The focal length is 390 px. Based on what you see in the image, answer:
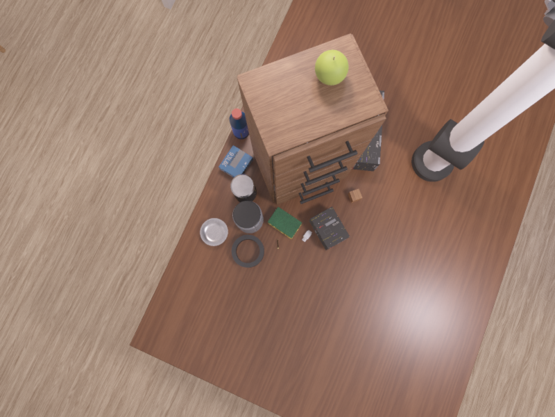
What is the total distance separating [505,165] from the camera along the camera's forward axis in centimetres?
130.8

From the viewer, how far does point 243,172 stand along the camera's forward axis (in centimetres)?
129.6

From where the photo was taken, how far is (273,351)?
121.4 centimetres

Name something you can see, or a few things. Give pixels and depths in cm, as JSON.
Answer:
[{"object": "jar", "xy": [248, 217], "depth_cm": 115.9}, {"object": "box", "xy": [329, 228], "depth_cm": 121.5}, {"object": "can", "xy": [243, 187], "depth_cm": 118.8}]

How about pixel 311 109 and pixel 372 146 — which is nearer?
pixel 311 109

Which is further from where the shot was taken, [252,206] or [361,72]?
[252,206]

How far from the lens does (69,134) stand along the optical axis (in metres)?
2.246

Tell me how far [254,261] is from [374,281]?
38.9 cm

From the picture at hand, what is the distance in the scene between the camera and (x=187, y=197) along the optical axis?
7.151 feet

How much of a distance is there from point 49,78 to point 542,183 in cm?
288.1

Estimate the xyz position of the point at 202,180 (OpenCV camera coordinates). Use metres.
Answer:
(-0.422, -0.157, 2.196)

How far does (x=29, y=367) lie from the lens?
6.676ft

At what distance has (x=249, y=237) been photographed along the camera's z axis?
1249mm

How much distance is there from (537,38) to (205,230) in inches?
52.60

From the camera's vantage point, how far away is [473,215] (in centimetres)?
128.1

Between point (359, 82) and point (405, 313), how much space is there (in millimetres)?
761

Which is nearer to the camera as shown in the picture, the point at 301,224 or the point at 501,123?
the point at 501,123

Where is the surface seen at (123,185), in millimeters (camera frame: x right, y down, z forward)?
(-860, -130, 2194)
